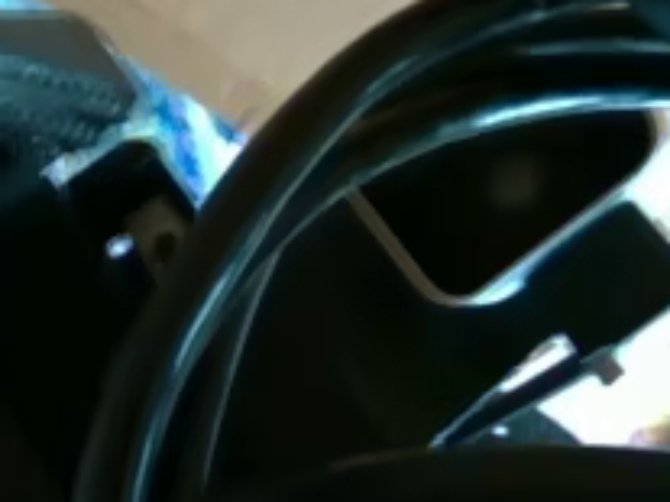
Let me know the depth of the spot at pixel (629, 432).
88.9 cm
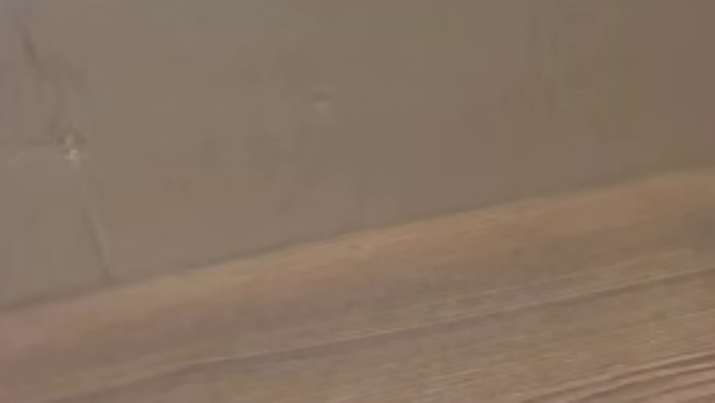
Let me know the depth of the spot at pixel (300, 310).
53.7 cm
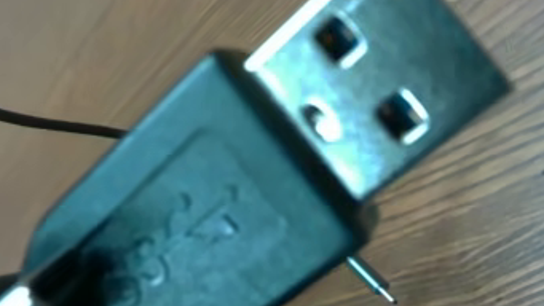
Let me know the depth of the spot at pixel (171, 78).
49.8 cm
